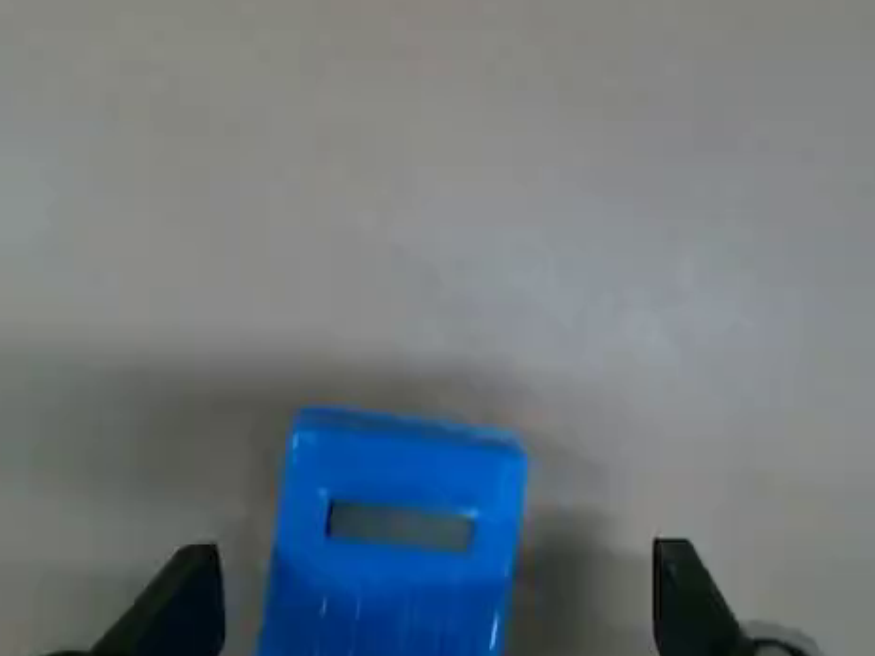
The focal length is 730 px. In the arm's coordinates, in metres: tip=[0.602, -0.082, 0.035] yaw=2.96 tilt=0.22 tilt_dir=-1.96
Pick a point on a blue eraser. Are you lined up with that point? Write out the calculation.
Blue eraser: pixel (382, 577)
Where the gripper would land: (444, 546)
Gap right in the picture ≈ -0.012 m
Gap up in the picture ≈ -0.003 m
Picture right, in the arm's axes = (cos(yaw), sin(yaw)) = (cos(2.96), sin(2.96)) = (-0.984, 0.181)
Picture up, in the arm's axes = (-sin(yaw), cos(yaw)) = (-0.181, -0.984)
Move = gap right * picture right + gap up * picture up = -0.012 * (-0.984, 0.181) + (-0.003) * (-0.181, -0.984) = (0.012, 0.001) m
Target = tip + move = (0.602, -0.082) + (0.012, 0.001) = (0.614, -0.081) m
Length of the move = sqrt(0.012^2 + 0.001^2) = 0.012 m
Lined up (within 0.02 m)? 0.012 < 0.02, so yes
